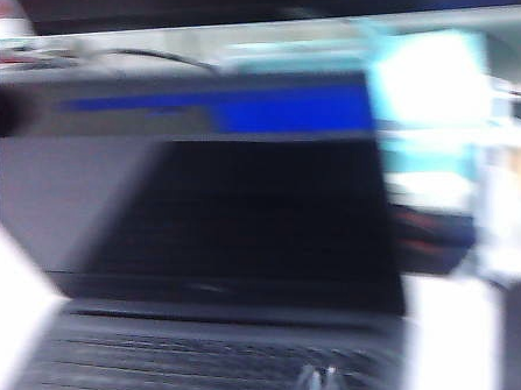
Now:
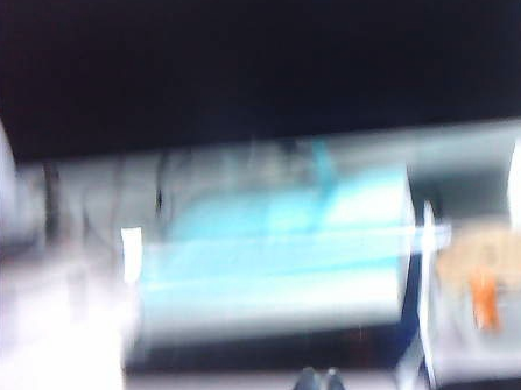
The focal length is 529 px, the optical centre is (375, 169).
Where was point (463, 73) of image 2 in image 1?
out of view
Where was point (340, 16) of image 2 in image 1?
out of view
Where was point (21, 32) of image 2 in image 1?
out of view
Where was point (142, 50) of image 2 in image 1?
out of view
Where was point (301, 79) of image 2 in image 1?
out of view
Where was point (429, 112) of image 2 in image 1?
out of view
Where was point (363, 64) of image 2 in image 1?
out of view
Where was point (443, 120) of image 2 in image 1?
out of view
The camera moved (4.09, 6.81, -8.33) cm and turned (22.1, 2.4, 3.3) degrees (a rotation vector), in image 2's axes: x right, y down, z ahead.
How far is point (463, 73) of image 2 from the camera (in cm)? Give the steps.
Match in image 1: out of view, so can't triangulate
Depth by eye: about 48.7 cm
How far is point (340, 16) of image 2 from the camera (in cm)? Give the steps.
Match in image 1: out of view, so can't triangulate
Depth by eye: about 47.4 cm
